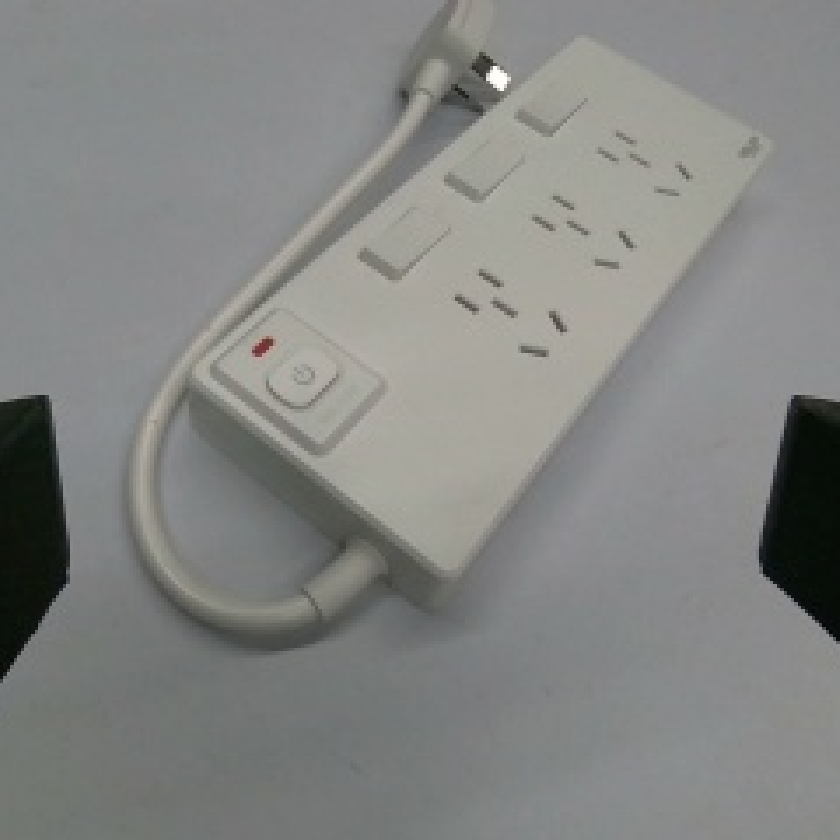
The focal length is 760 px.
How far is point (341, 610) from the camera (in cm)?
18.5
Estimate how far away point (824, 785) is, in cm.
18.6
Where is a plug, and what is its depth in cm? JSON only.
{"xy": [449, 64], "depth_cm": 27.3}
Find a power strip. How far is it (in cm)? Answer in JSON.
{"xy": [393, 393], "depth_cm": 19.8}
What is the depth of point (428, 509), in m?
0.183
